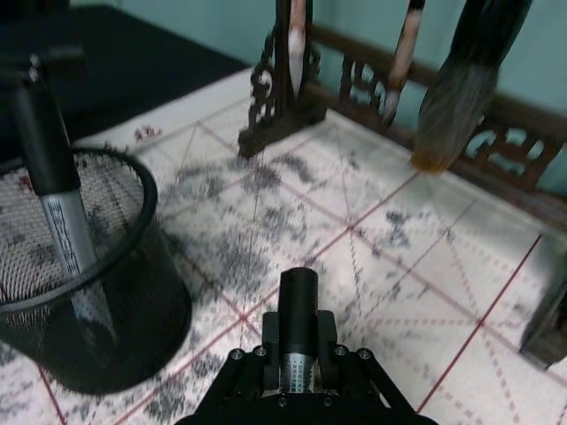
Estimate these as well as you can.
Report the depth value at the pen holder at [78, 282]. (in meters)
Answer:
0.115 m
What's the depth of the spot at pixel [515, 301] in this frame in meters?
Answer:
0.214 m
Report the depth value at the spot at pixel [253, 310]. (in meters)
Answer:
0.211 m
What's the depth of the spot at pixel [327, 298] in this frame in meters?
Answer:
0.216 m
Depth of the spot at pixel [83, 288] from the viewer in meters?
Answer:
0.117 m
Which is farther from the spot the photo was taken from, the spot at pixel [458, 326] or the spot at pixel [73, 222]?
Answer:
The spot at pixel [458, 326]
